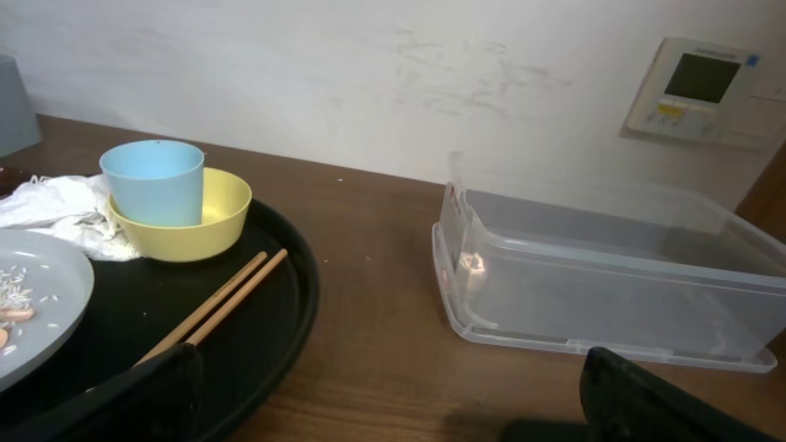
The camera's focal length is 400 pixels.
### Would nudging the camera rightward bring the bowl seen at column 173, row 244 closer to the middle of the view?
No.

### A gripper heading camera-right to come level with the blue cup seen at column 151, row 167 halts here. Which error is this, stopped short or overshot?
Overshot.

